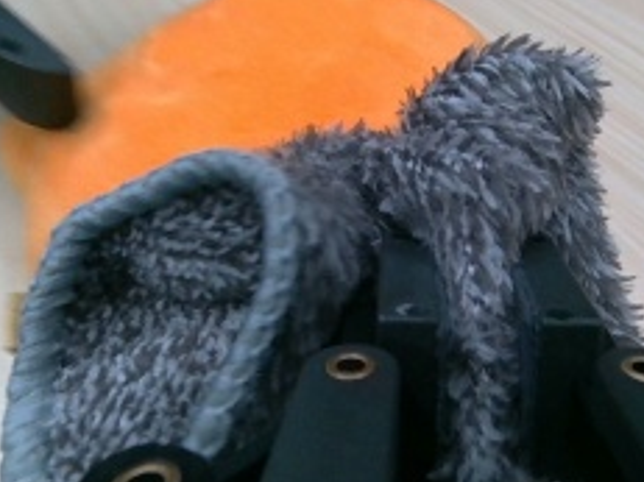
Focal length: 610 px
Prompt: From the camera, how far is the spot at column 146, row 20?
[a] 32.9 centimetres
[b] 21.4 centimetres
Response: a

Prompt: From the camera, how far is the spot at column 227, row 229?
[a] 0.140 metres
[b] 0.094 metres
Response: b

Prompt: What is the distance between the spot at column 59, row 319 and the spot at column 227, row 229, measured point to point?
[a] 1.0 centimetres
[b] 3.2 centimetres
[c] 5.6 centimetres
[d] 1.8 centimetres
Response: b

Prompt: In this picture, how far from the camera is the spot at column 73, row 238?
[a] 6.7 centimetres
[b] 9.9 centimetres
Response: b

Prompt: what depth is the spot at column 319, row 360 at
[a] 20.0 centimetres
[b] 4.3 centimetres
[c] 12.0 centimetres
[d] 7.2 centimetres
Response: d

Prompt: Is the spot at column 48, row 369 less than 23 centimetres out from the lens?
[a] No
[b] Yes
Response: b

